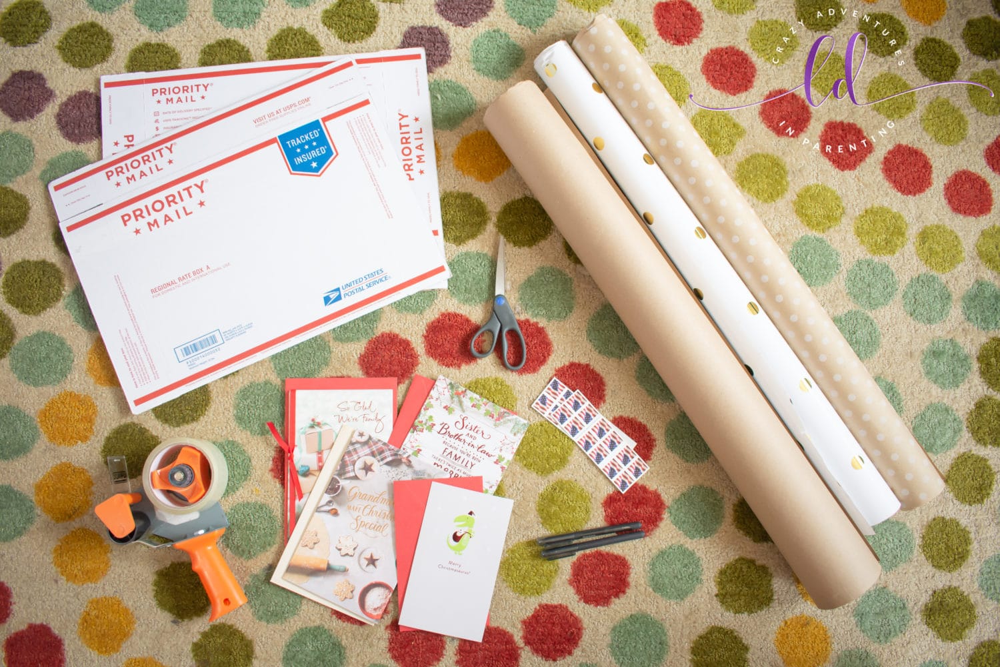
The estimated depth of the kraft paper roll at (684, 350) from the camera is 893 mm.
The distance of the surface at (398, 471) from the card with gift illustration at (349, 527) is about 92 mm.
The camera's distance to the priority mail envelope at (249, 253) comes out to 979 mm.
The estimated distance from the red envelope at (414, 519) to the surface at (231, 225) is 437 mm.
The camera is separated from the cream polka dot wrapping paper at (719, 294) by 909 mm.
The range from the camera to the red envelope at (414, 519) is 963 mm.
